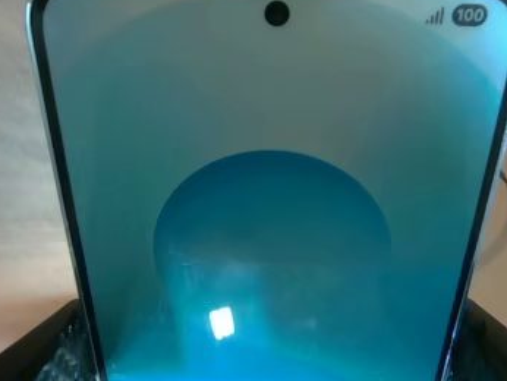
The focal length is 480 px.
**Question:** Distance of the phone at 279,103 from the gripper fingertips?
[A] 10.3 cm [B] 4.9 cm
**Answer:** B

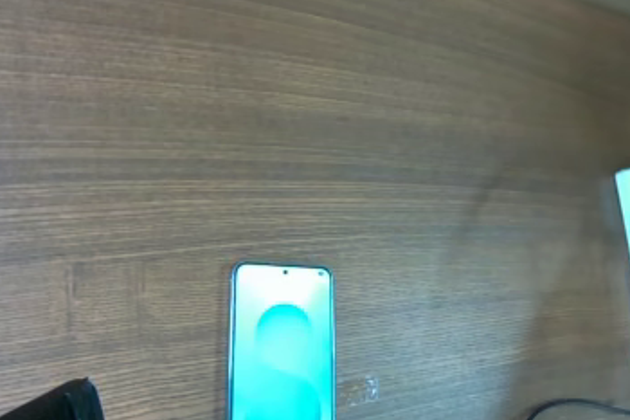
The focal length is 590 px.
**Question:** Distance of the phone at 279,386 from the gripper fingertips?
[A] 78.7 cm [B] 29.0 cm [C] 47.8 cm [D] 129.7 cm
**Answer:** B

